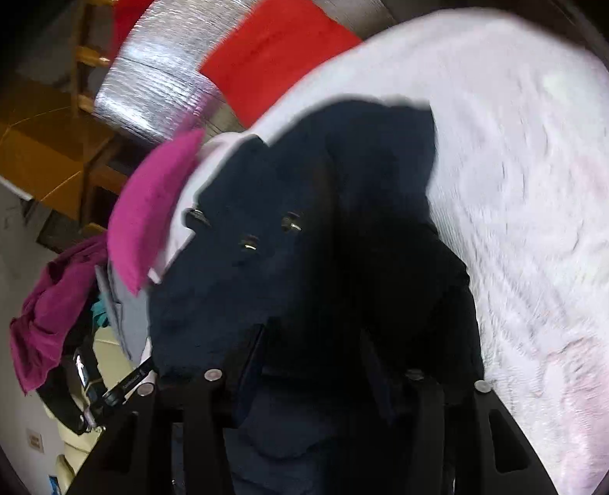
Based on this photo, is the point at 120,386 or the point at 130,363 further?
the point at 130,363

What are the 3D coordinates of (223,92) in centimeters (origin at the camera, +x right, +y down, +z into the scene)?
(-23.8, -46.5, 56.9)

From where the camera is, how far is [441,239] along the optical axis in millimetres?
115

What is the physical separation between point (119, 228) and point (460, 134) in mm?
621

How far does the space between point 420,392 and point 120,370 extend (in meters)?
0.860

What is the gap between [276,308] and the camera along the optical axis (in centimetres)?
13.5

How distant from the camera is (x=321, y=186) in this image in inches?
5.56

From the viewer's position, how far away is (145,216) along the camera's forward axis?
415mm

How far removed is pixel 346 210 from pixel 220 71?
724 mm

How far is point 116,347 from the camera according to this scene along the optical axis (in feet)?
1.826

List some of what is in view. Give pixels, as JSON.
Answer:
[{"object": "silver quilted panel", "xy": [159, 72]}]

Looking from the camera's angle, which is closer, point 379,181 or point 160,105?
point 379,181

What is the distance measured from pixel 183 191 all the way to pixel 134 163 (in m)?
0.548

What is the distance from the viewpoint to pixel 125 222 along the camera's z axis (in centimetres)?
42.0

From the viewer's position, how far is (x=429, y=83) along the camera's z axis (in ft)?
0.553

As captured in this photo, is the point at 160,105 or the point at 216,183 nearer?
the point at 216,183

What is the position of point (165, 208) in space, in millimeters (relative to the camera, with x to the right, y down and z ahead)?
(-305, -91, 454)

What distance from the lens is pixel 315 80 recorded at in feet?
1.221
